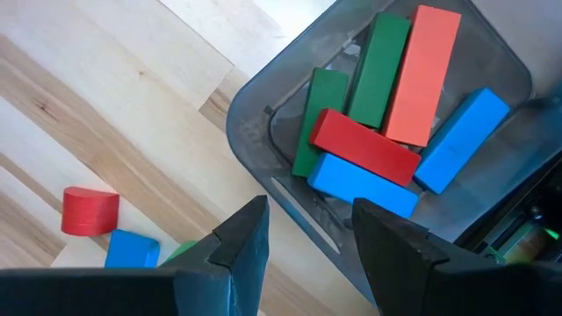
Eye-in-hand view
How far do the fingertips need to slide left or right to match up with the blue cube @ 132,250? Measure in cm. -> Left 12 cm
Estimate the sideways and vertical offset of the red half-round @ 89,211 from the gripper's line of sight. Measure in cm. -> Left 15 cm / down 5 cm
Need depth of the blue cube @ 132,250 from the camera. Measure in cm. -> 20 cm
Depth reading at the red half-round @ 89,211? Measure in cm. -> 20 cm
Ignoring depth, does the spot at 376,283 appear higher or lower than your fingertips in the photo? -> Lower
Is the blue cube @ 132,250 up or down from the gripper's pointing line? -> Down
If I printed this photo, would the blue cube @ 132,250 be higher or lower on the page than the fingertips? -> Lower
